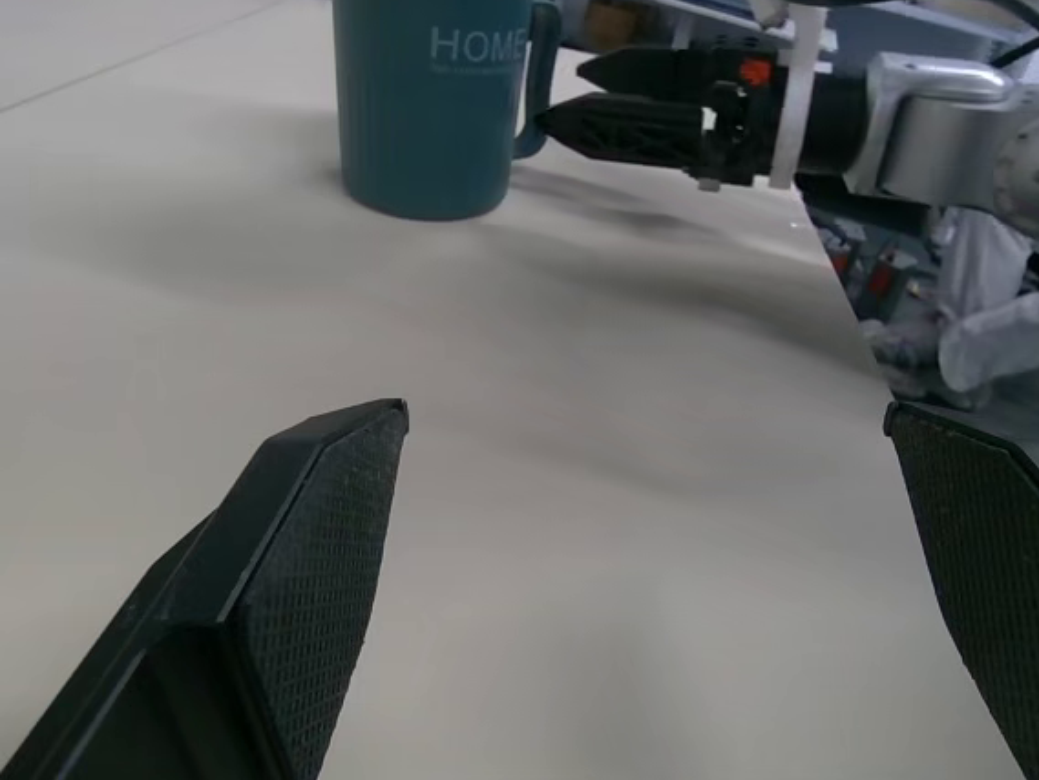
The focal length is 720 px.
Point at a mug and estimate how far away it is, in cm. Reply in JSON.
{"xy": [431, 79], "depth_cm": 26.8}
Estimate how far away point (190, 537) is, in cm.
6.5
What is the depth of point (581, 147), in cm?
32.7
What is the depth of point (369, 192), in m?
0.301
